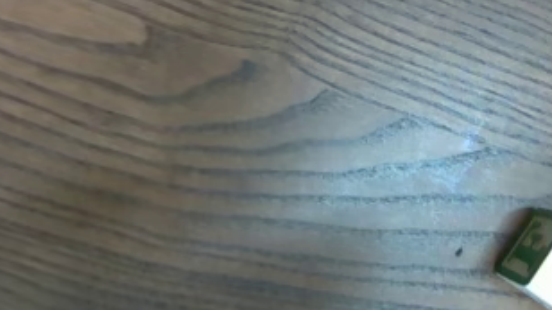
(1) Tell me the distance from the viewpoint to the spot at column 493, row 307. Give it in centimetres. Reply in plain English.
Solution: It's about 21.5 centimeters away.
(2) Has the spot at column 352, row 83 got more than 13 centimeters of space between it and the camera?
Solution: Yes.
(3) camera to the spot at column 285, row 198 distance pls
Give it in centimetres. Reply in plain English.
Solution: Close to 21.5 centimeters.
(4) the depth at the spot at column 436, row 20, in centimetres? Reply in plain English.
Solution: Maybe 21.8 centimeters.
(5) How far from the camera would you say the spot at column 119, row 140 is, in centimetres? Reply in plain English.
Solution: Close to 21.4 centimeters.
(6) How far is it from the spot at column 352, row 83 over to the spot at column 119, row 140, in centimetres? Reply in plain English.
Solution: I get 8.7 centimeters.
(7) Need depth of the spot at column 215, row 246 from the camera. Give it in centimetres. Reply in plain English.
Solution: Roughly 21.4 centimeters from the viewpoint.
